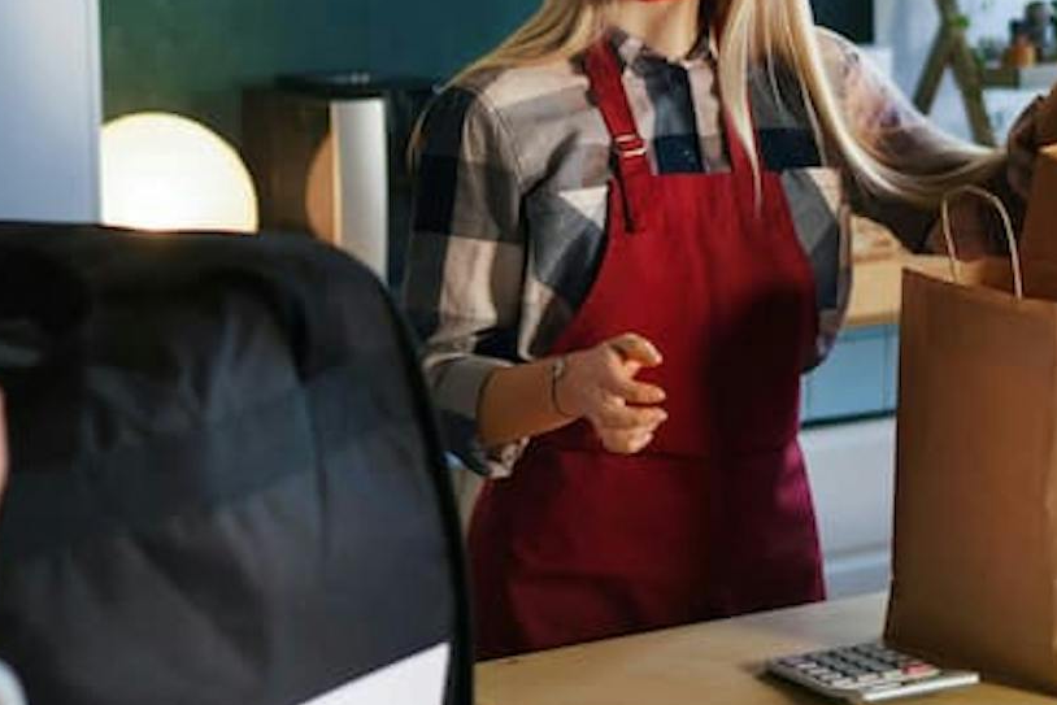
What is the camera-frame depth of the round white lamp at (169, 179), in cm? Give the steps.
Opposite edges: (98, 185), (254, 185)
Physical size across the line of sight: about 20.1 cm
Size in the image = 254 - 98 = 156 px
Focal length: about 2640 px
Depth = focal length * physical size / size in the image = 2640 * 20.1 / 156 = 340.2 cm
